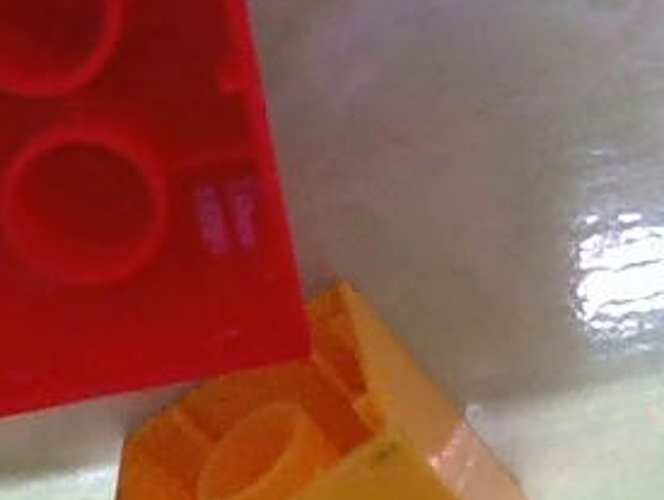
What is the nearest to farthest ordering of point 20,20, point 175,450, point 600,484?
point 20,20
point 175,450
point 600,484

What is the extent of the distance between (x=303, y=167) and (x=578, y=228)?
32mm

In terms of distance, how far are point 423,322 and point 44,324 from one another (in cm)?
4.5

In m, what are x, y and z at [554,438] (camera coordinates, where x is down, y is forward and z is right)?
(0.023, 0.116, 0.027)

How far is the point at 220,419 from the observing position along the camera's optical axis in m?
0.096

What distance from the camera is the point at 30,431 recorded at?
107mm

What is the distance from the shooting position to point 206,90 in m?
0.074

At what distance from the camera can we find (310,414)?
3.37 inches

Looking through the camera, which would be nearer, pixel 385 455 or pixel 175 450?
pixel 385 455

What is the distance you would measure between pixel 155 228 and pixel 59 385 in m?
0.016

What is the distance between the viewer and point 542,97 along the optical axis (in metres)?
0.100

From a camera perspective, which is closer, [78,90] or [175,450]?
[78,90]

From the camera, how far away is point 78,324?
0.080 m

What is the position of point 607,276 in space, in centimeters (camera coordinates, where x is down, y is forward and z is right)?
(0.3, 10.9, 3.2)

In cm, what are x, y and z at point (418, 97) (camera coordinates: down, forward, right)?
(-1.6, 9.9, 0.9)

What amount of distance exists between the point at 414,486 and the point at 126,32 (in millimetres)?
43

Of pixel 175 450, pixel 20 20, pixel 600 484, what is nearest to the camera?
pixel 20 20

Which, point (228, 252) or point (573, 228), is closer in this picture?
point (228, 252)

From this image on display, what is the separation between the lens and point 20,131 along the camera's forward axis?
7.4cm

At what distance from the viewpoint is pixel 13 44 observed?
0.072 meters

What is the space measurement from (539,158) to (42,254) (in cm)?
5.4

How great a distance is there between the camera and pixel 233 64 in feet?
0.240
